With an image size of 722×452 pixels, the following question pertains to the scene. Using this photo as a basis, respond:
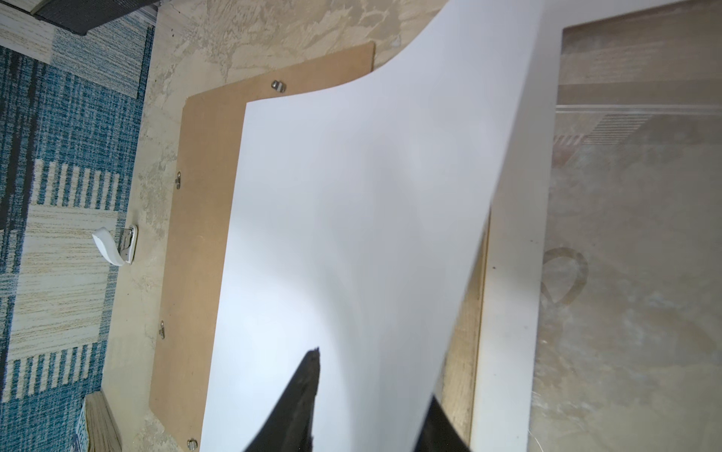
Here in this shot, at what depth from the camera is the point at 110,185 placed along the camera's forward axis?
0.490 meters

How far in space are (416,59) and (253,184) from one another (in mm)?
185

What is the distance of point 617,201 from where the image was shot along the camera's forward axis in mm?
120

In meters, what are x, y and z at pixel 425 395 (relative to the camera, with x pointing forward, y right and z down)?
(0.159, 0.043, 0.101)

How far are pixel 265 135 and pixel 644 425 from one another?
1.021 ft

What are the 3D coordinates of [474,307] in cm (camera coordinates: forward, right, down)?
(14.8, 6.8, 4.6)

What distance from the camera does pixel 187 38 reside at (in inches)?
14.53

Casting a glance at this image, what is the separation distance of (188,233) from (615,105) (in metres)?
0.407

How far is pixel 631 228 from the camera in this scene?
11.7cm

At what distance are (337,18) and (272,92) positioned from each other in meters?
0.089

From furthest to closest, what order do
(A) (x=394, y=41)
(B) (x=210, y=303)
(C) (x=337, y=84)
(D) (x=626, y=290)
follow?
(B) (x=210, y=303) → (C) (x=337, y=84) → (A) (x=394, y=41) → (D) (x=626, y=290)

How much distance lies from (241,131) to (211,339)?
22.2 centimetres

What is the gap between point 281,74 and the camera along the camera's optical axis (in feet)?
0.826

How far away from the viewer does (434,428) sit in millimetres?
61

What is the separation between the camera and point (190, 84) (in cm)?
35.4

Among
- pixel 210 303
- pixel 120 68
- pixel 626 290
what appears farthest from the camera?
pixel 120 68

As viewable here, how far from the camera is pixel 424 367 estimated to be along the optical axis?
0.528ft

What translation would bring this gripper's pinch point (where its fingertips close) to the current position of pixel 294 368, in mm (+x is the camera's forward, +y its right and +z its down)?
(122, -52, 65)

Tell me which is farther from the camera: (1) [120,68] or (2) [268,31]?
(1) [120,68]

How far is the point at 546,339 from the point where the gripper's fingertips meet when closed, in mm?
106

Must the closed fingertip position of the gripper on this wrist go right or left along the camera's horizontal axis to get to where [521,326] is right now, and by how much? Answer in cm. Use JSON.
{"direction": "right", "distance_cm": 8.9}

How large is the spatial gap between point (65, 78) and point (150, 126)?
161 mm

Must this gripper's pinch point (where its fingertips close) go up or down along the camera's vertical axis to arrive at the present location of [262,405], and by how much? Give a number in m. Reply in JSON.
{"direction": "down", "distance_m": 0.108}

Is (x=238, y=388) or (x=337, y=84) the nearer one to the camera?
(x=337, y=84)

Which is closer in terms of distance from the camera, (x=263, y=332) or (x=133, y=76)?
(x=263, y=332)

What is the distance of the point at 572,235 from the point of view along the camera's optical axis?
128mm

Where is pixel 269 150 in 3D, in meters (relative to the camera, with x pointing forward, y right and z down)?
(0.253, -0.087, -0.067)
